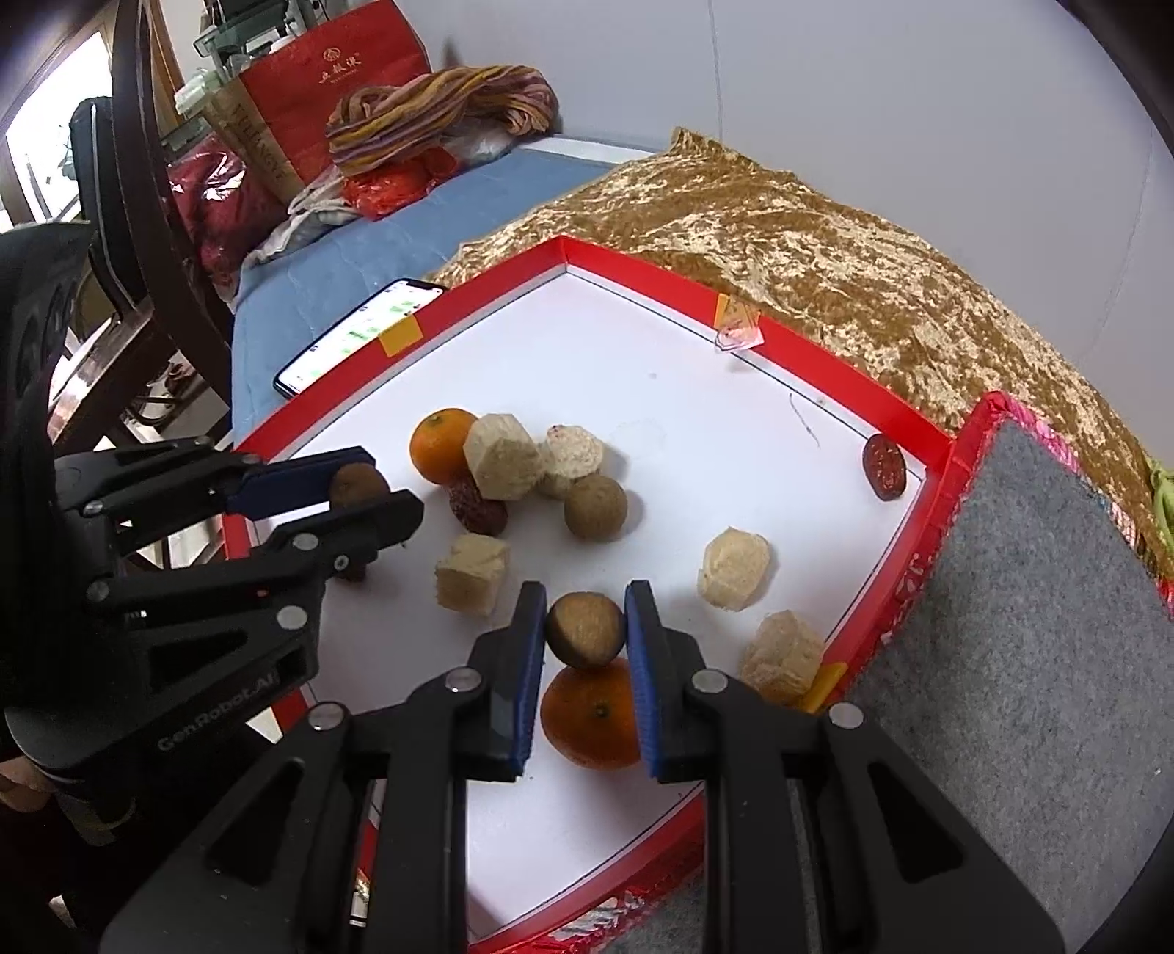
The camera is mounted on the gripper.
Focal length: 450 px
Q1. Is the breadth of the pale chunk at (470, 574) smaller than 40 millimetres?
A. No
B. Yes
A1. B

Q2. Say which is nearer to the lens: the orange at (588, 713) or the pale chunk at (470, 574).
A. the orange
B. the pale chunk
A2. A

